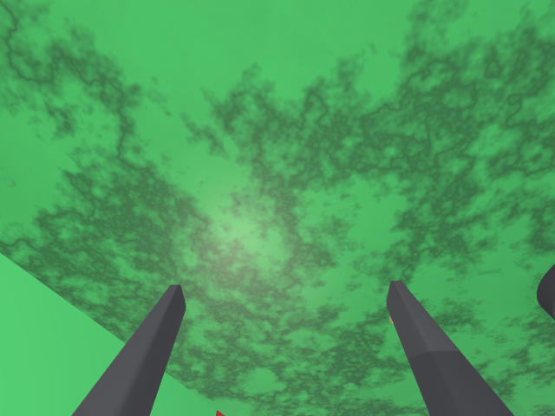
Need depth of pixel [398, 354] from the camera.
Somewhere near 11.8 in.
Need depth of pixel [412, 128] from the camera.
Somewhere near 7.2 in.
Need depth of pixel [200, 383] from the camera.
Somewhere near 13.0 in.
Need depth of pixel [140, 274] from the camera.
Somewhere near 9.7 in.
